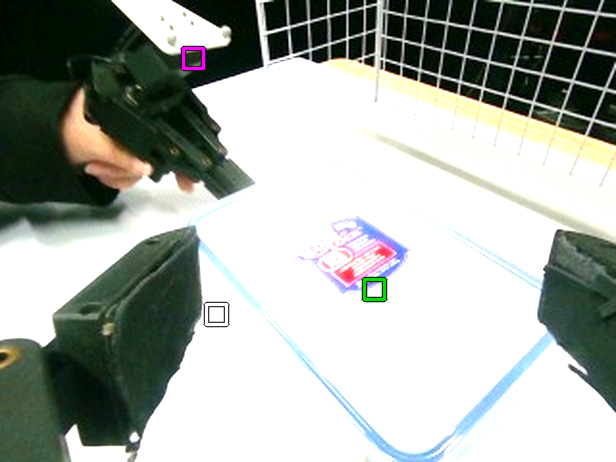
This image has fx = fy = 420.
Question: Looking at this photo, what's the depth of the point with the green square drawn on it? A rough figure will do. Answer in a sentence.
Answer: The distance between the lens and the point with the green square drawn on it is 8 inches.

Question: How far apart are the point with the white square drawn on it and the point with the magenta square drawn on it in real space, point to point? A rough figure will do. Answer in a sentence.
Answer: The point with the white square drawn on it and the point with the magenta square drawn on it are 7 inches apart.

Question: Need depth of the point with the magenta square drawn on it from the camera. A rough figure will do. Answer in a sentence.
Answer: Seen from the camera, the point with the magenta square drawn on it lies at a depth of 11 inches.

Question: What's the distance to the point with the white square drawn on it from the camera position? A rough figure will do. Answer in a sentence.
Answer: The distance from the camera to the point with the white square drawn on it comes out to 11 inches.

